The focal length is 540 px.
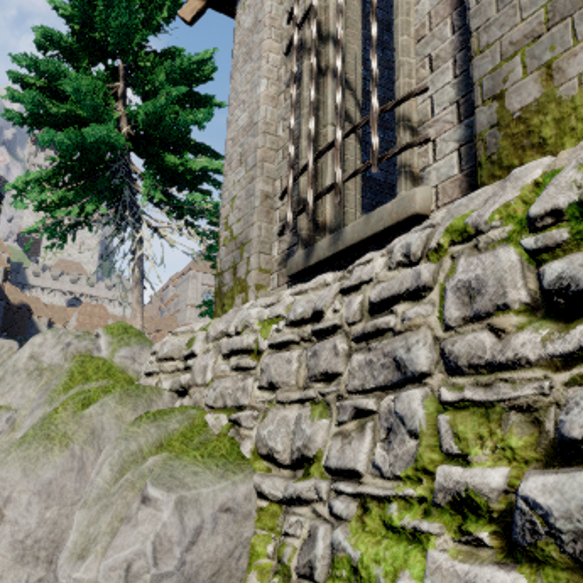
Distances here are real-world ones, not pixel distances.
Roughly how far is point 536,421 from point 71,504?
3.73 meters

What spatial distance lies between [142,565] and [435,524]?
1895 mm

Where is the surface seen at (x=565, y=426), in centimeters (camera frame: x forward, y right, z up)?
(212, 101, -51)

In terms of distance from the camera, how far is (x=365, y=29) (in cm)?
955

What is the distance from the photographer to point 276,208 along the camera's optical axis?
20.3 ft

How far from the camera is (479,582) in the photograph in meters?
2.17

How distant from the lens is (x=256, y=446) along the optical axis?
4281mm

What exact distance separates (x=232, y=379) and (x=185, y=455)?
3.43ft

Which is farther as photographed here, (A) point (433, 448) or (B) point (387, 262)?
(B) point (387, 262)

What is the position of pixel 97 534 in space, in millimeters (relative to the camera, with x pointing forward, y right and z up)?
(3515, -1347, -1682)

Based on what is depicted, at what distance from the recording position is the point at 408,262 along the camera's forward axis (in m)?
3.45

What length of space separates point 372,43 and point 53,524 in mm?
4709

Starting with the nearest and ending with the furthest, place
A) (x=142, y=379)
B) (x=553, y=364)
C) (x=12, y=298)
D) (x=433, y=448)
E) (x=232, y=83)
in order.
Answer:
(x=553, y=364) → (x=433, y=448) → (x=142, y=379) → (x=232, y=83) → (x=12, y=298)

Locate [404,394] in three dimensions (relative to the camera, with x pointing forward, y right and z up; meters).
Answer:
(2.96, 0.59, -0.56)

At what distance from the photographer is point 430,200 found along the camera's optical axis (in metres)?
4.09

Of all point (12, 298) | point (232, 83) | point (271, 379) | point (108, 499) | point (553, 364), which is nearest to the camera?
point (553, 364)

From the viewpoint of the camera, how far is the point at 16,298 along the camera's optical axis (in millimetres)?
67282

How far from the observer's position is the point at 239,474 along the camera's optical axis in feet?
13.3

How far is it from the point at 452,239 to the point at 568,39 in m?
1.19

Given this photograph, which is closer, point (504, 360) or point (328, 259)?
point (504, 360)

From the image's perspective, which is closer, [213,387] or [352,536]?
[352,536]

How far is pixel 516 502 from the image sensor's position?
2.17 m

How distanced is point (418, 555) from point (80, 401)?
376 cm
